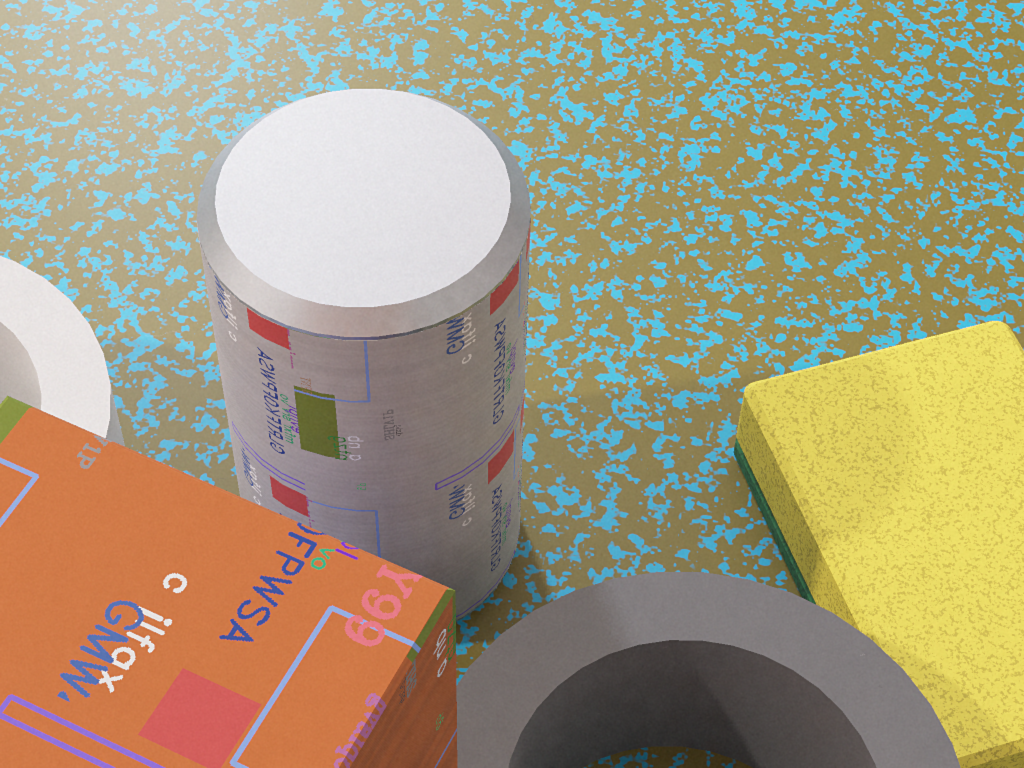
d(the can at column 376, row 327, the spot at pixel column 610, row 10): 255 mm
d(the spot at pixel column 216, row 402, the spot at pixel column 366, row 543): 96 mm
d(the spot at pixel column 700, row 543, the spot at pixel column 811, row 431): 40 mm
